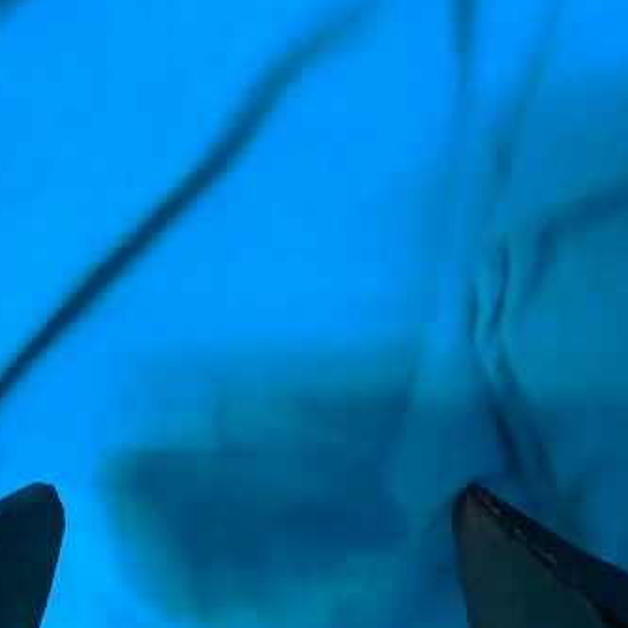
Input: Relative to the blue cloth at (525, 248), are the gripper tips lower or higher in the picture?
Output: lower
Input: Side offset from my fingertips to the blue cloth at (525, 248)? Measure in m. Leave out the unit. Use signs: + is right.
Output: 0.048
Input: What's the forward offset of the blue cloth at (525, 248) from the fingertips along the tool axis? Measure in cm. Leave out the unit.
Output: 2.3
